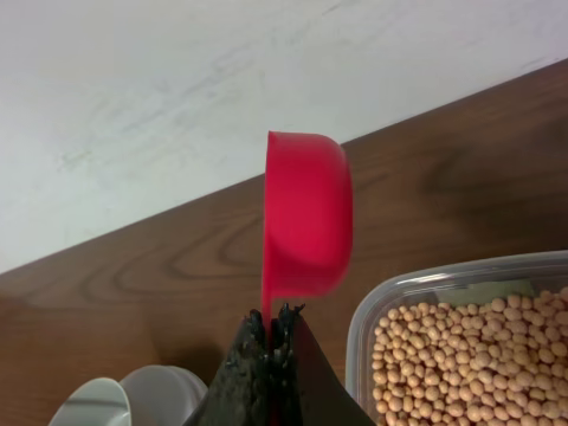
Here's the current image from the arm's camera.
Question: Tell me how far into the scene pixel (x=458, y=305) sits, measured from the camera. Reply in plain English.
Answer: I'd say 9.0 inches.

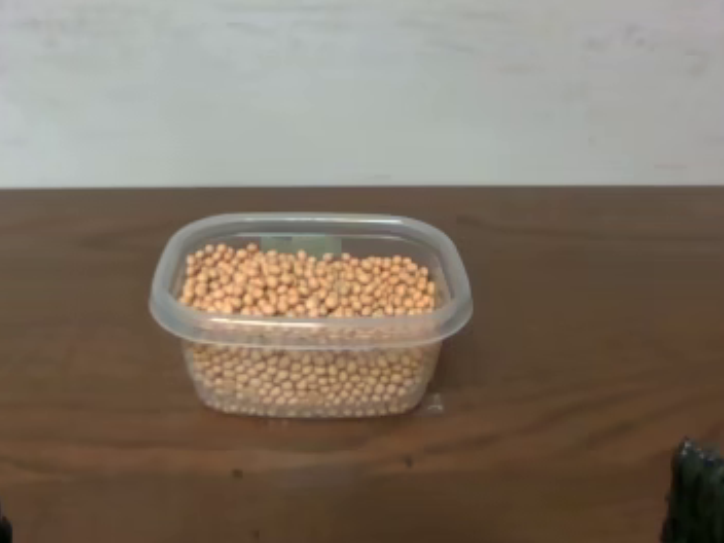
Question: Tell me how far into the scene pixel (x=400, y=73) sits, measured from the camera. Reply in plain English.
Answer: I'd say 22.4 inches.

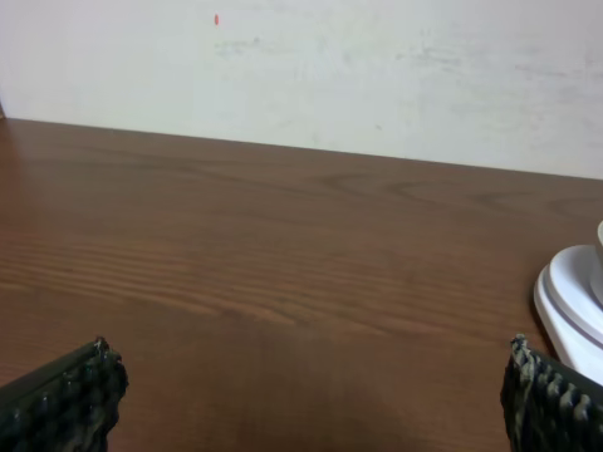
Question: Tell me how far into the scene pixel (x=72, y=232) sits, measured from the camera. Reply in plain English.
Answer: I'd say 15.7 inches.

